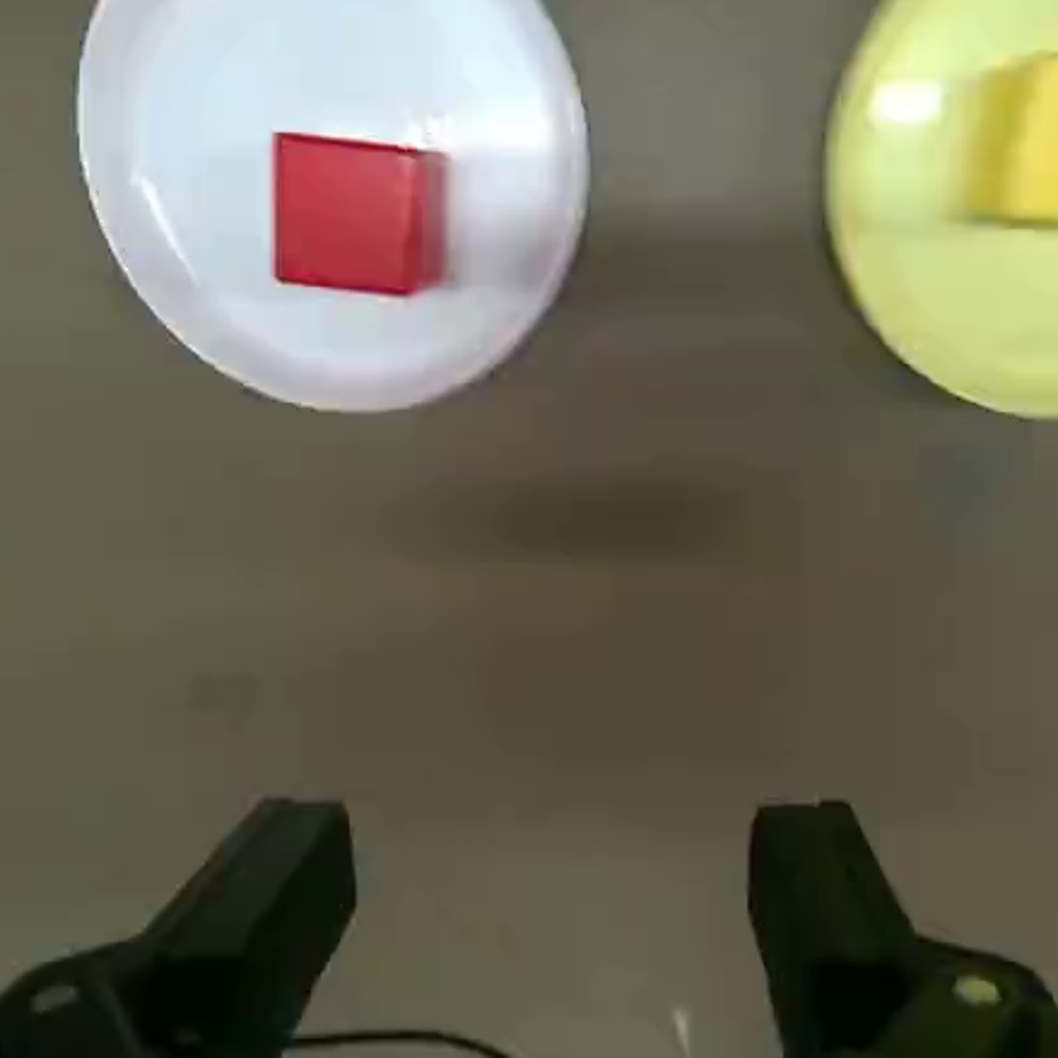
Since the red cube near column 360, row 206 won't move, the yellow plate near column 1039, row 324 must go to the left in the image to meet it.
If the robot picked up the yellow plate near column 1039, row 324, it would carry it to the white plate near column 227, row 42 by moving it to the left in the frame.
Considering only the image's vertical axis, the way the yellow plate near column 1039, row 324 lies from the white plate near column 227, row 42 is down.
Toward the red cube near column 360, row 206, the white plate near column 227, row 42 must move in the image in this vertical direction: down.
